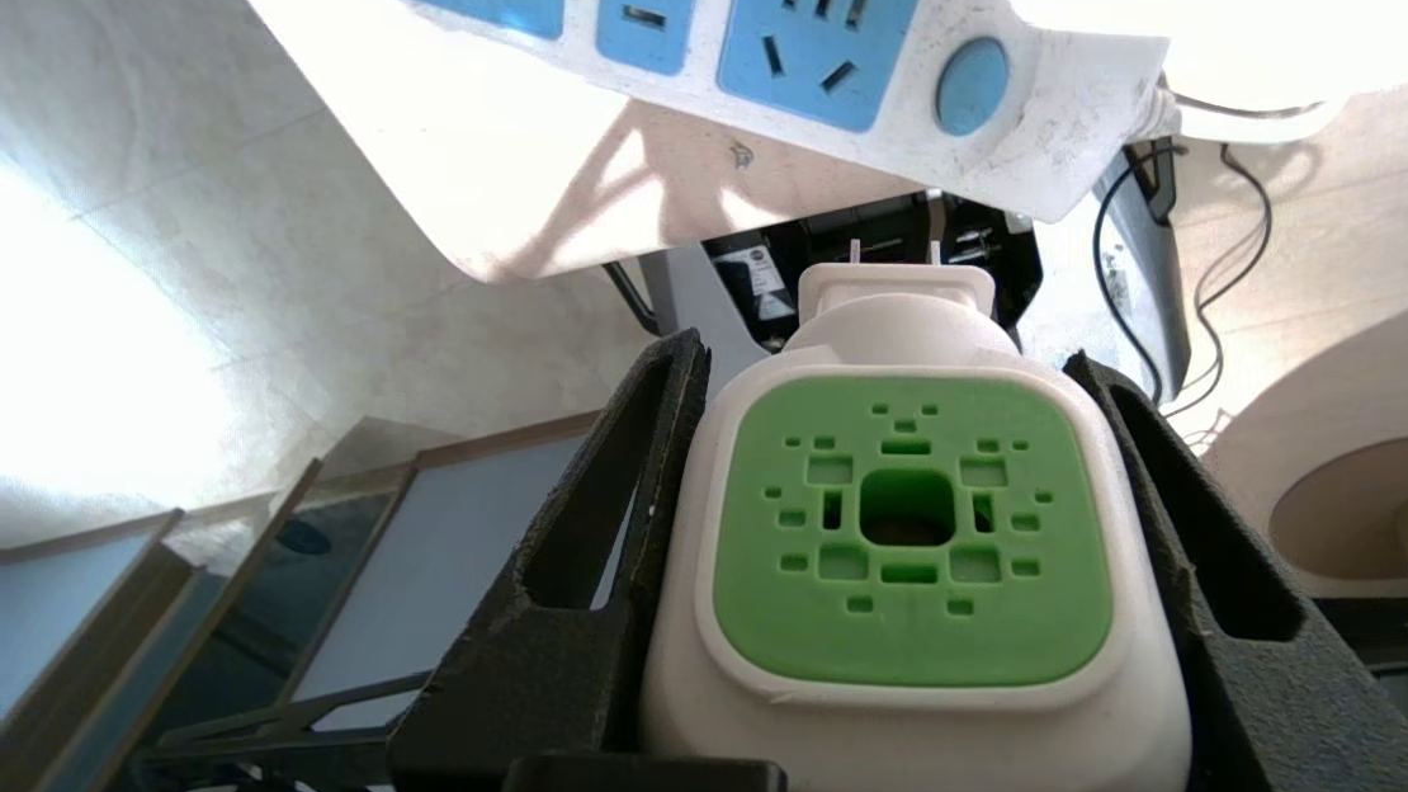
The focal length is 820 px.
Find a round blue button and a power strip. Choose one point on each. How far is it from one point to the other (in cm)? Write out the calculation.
Round blue button: at (972, 84), depth ≈ 17.8 cm
Power strip: at (854, 48), depth ≈ 17.2 cm
Offset across the image ≈ 2.7 cm
Depth offset = 17.8 - 17.2 = 0.6 cm
Distance = √(offset across the image² + depth offset²) = √(2.7² + 0.6²) = 2.8 cm
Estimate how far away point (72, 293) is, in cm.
141.6
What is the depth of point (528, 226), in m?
0.252
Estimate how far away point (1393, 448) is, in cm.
128.2
